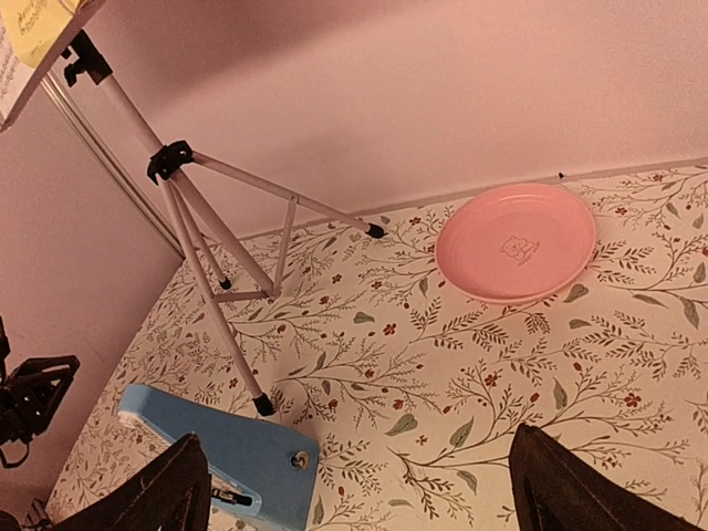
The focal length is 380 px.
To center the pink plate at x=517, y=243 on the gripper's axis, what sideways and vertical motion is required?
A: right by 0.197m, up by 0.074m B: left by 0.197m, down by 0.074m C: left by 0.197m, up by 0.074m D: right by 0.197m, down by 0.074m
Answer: D
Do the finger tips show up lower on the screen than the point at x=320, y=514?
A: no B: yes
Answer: A
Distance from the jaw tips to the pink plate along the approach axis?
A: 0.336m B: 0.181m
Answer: A
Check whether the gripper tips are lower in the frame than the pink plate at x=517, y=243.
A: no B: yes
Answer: B
